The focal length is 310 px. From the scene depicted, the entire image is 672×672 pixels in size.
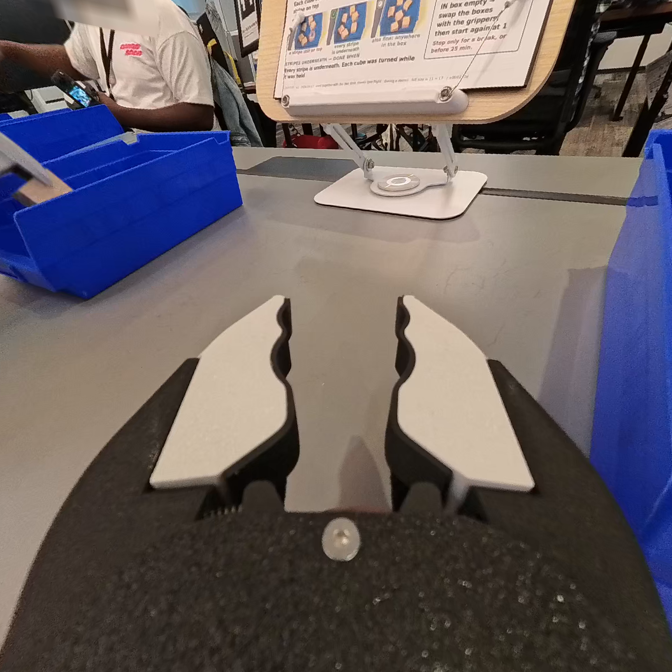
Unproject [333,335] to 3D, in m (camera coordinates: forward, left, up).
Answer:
(0.259, 0.002, 0.001)

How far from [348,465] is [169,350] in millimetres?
186

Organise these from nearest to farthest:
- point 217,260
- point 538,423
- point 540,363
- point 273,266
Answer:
point 538,423
point 540,363
point 273,266
point 217,260

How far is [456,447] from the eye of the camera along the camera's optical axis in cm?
6.8

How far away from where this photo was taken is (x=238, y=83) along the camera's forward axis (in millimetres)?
1236

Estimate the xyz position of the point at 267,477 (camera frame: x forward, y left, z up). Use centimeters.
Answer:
(7.2, 1.5, -3.1)

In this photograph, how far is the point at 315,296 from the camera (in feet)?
0.990

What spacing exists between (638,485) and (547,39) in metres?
0.330

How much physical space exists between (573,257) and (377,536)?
1.115 feet

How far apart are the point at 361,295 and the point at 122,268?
288 millimetres

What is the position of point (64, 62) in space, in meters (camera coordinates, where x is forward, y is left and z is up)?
(1.161, 1.016, 1.027)

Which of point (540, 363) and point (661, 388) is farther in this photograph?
point (540, 363)

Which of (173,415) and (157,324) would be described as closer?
(173,415)

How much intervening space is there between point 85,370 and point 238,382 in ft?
0.859

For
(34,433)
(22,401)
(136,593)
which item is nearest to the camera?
(136,593)

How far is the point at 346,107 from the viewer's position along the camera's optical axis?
1.053ft

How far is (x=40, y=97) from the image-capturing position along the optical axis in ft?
11.028

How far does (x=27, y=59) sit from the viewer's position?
1063 millimetres

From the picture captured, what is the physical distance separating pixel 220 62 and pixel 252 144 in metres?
0.292

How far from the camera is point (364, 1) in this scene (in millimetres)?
302

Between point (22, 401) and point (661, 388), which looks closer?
point (661, 388)

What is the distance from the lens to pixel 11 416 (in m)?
0.246

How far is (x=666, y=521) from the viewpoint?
0.071 m
